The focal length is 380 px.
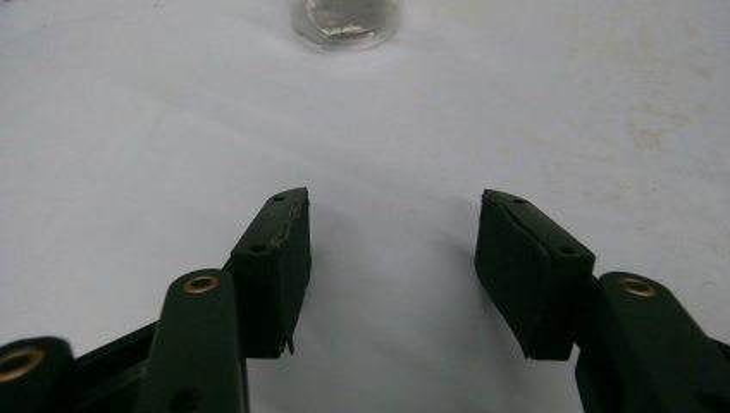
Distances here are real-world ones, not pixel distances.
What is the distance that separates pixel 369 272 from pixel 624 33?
15.8 centimetres

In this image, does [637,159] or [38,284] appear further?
[637,159]

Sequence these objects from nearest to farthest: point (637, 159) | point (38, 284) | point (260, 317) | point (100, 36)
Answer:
point (260, 317) → point (38, 284) → point (637, 159) → point (100, 36)

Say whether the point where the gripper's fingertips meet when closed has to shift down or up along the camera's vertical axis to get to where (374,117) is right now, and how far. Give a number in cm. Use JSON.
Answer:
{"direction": "up", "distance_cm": 3.9}

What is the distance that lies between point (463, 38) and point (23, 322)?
0.179m

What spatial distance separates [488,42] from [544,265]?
12.4 centimetres

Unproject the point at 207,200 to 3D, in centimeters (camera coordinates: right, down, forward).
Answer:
(-5.0, -0.2, 11.9)

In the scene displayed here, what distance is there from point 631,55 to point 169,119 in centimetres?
18.6

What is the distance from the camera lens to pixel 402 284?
0.105 meters

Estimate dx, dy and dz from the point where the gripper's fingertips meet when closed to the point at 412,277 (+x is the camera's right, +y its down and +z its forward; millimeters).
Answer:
(5, 14, -6)

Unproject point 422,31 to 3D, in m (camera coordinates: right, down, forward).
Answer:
(0.025, -0.076, 0.162)

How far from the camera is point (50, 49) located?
0.154 m

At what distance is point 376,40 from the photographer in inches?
6.23

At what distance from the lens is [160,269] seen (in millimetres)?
107

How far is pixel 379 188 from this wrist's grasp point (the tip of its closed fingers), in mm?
16

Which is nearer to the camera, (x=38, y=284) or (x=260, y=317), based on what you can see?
(x=260, y=317)

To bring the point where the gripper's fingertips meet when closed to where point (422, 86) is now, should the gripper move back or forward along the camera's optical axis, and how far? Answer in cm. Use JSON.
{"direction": "forward", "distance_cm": 3.3}

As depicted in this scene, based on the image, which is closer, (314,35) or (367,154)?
(367,154)

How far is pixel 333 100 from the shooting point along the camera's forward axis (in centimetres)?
14.1

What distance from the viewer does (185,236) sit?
11.2 centimetres

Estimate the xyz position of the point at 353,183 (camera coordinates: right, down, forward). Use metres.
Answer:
(-0.003, -0.007, 0.122)

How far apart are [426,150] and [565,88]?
65 mm

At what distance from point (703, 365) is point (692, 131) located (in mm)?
124

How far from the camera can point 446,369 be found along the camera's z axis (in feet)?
0.310

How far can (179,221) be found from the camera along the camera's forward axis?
0.377ft

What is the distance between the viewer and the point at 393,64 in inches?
5.95

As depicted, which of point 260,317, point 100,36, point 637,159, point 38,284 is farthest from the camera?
point 100,36
